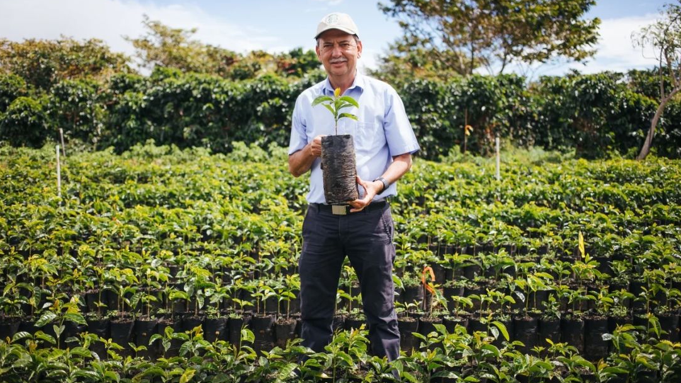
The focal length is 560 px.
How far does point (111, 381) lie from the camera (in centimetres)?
253

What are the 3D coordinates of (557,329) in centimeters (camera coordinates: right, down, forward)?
(154, 98, 397)

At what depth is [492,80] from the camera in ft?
49.4

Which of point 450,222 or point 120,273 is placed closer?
point 120,273

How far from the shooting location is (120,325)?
3.91 m

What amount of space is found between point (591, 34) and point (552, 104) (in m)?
7.58

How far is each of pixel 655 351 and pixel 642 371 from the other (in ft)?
0.38

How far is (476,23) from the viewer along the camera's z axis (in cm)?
2182

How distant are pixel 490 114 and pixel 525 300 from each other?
1161 cm

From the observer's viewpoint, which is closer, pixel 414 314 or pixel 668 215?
pixel 414 314

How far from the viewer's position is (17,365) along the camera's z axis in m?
2.44

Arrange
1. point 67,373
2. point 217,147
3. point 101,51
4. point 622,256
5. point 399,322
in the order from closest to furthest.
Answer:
point 67,373, point 399,322, point 622,256, point 217,147, point 101,51

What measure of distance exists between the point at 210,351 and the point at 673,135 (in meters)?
15.1

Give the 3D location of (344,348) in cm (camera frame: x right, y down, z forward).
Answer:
(2, 89, 317)

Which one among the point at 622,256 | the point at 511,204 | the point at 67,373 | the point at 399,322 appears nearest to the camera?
the point at 67,373

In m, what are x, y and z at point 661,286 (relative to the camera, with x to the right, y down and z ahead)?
(2.13, 0.63, 3.71)

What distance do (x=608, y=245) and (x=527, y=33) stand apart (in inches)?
712

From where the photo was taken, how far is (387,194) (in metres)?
2.98

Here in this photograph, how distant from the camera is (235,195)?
7772mm

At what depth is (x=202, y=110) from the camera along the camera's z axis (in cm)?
1558

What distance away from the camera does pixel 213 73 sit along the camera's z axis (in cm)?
2411

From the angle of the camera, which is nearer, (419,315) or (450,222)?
(419,315)

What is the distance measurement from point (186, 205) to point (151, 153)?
7.55 m
